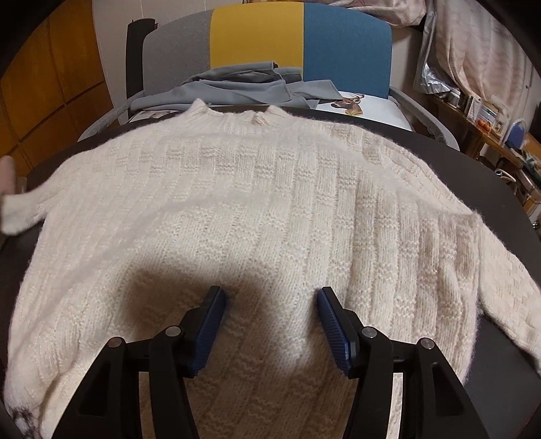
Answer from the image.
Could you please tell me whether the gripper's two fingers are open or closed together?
The gripper's two fingers are open, with a gap between them.
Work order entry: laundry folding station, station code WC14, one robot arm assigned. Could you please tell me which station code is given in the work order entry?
The station code given in the work order entry is WC14.
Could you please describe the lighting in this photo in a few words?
Bright, fairly even indoor lighting
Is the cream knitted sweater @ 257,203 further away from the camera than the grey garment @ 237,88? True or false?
False.
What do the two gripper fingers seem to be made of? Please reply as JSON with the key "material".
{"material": "black plastic"}
